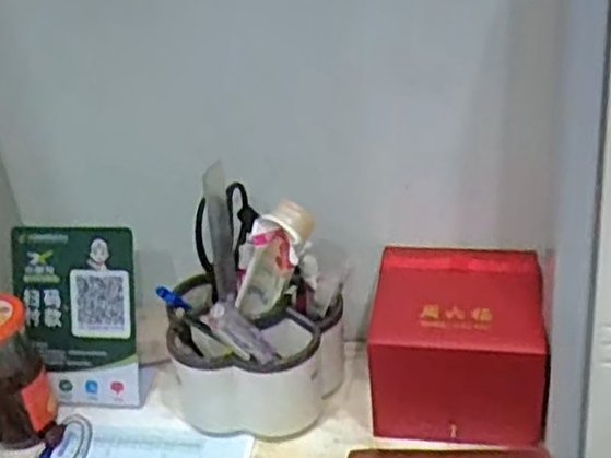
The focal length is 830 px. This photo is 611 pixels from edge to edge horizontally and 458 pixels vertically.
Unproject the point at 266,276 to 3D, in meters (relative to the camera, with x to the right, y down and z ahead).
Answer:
(-0.032, 0.038, 0.670)

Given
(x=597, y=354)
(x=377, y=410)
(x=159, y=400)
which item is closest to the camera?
(x=597, y=354)

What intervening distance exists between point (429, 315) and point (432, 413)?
0.261 feet

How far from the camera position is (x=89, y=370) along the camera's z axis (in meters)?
0.719

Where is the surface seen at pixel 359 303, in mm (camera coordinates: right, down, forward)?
(49, 68, 763)

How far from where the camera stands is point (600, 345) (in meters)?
0.598

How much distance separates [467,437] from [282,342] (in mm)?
163

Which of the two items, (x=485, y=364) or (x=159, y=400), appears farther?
(x=159, y=400)

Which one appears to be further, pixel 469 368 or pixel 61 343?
pixel 61 343

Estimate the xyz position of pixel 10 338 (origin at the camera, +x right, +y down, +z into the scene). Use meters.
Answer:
(-0.233, 0.086, 0.653)

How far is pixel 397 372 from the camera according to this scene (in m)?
0.639

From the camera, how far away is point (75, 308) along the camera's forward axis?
71.0cm

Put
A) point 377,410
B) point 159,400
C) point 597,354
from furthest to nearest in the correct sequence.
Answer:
point 159,400 > point 377,410 > point 597,354

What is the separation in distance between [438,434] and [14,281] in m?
0.378

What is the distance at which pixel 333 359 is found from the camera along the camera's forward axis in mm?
710

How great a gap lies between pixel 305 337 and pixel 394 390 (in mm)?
82

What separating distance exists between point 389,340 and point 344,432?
0.110m

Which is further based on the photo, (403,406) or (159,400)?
(159,400)

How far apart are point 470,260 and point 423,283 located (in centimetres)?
5.5

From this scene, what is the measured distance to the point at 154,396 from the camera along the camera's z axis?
736 mm

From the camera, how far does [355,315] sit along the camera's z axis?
0.766 m

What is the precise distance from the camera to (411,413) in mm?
657

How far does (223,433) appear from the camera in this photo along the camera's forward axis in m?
0.691
